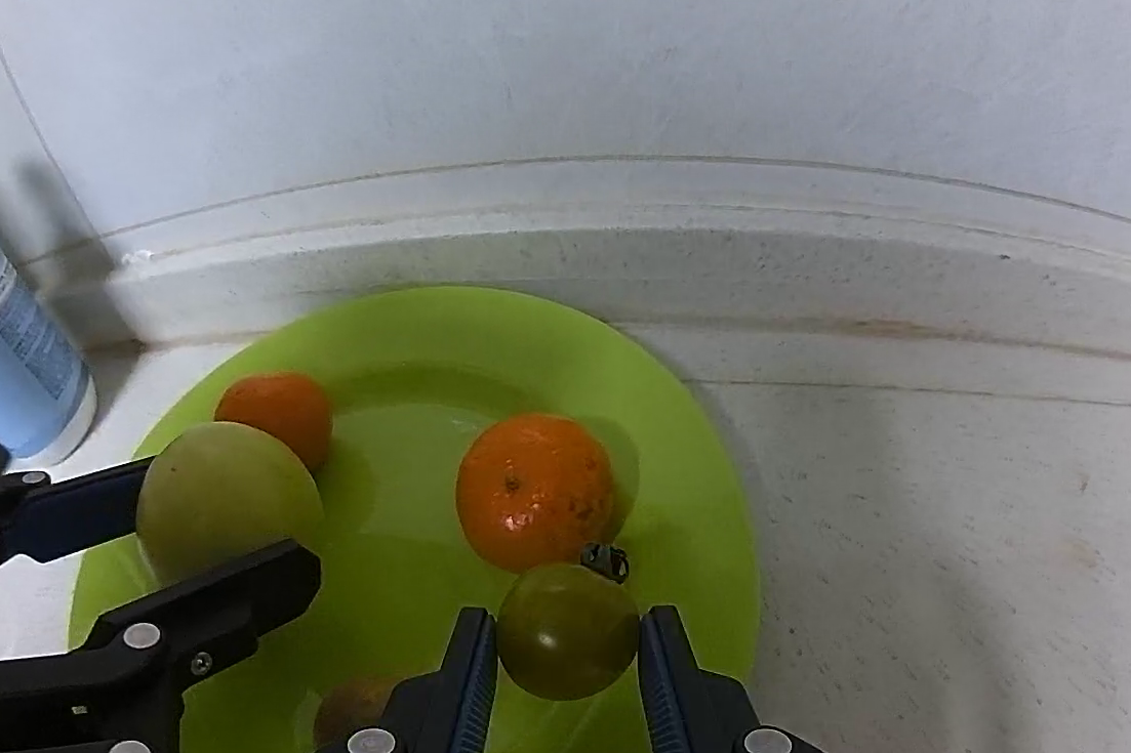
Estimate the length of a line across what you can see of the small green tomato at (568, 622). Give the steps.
True span ≈ 2.7 cm
Edges: (568, 563), (568, 701)
Span in the image = 701 − 563 = 138 px
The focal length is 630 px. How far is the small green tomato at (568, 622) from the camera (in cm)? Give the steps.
Distance = focal length × true span / span in the image = 630 × 2.7 / 138 = 12.3 cm
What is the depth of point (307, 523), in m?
0.141
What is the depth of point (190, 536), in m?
0.121
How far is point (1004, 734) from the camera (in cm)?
13.6
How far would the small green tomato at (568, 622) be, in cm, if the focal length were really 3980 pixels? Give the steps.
Distance = focal length × true span / span in the image = 3980 × 2.7 / 138 = 77.9 cm
